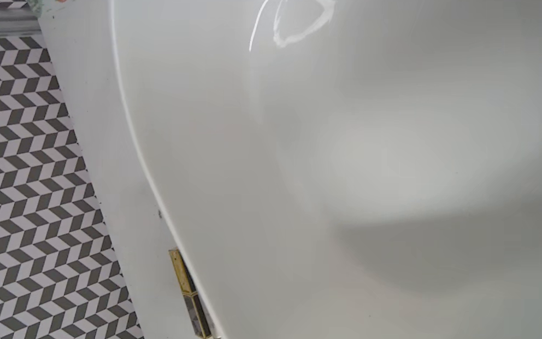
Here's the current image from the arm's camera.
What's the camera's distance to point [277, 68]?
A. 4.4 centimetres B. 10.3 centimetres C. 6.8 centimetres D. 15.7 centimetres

D

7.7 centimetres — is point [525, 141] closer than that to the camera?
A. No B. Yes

A

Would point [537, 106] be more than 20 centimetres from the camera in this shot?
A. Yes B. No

B

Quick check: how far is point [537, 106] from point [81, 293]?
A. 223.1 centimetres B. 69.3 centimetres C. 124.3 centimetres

B

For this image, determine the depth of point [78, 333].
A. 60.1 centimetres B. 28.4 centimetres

A

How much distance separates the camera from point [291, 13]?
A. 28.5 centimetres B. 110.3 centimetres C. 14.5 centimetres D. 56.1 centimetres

C

